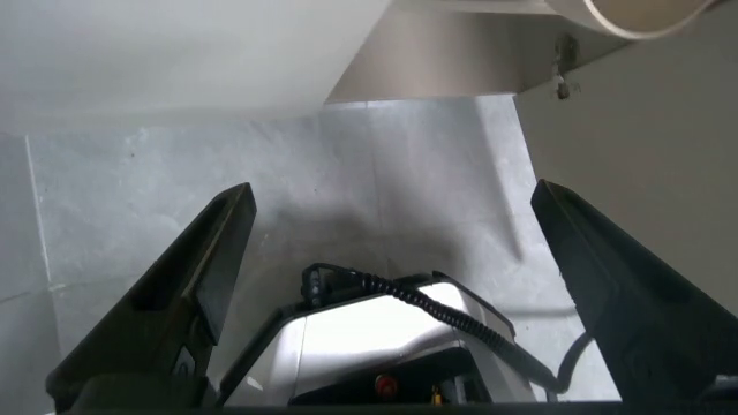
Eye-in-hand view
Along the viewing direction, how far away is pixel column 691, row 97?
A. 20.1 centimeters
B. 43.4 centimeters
B

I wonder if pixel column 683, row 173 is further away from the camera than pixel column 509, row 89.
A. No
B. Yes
A

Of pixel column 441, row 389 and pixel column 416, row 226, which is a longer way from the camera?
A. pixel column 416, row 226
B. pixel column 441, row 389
A

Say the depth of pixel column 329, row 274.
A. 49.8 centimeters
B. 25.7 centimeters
A

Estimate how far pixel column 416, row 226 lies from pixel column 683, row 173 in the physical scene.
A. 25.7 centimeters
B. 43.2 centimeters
B

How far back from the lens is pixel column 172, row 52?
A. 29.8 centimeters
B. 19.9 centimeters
A

